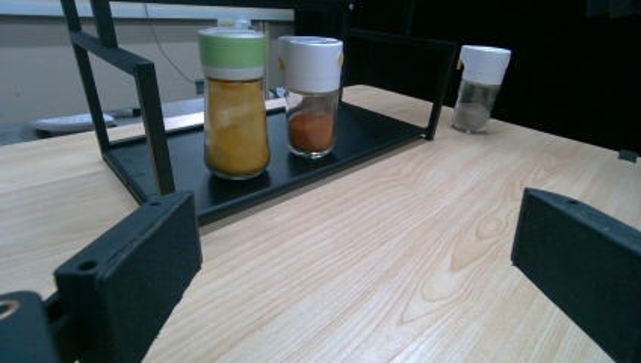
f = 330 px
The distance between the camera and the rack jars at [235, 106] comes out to 33 centimeters.
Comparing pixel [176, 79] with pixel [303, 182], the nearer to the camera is pixel [303, 182].
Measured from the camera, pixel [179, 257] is 8 centimeters away.
